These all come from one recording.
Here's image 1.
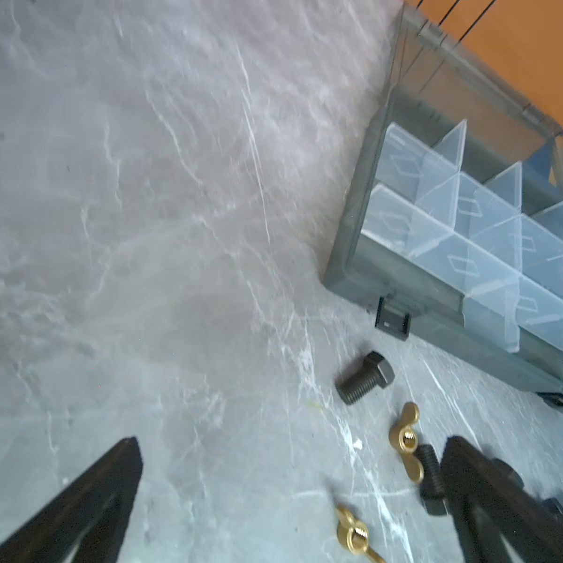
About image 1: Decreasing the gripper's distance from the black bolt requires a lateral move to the right.
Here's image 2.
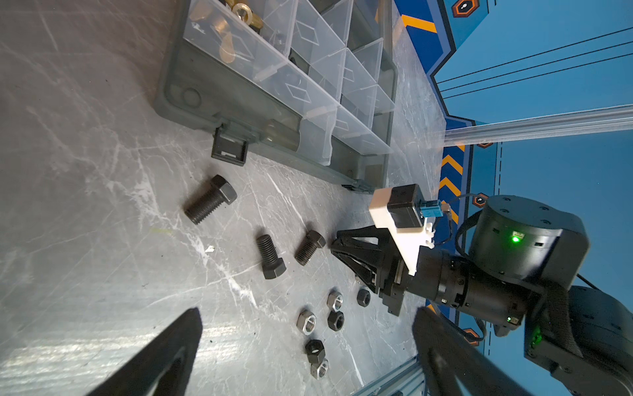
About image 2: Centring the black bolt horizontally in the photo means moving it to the right.
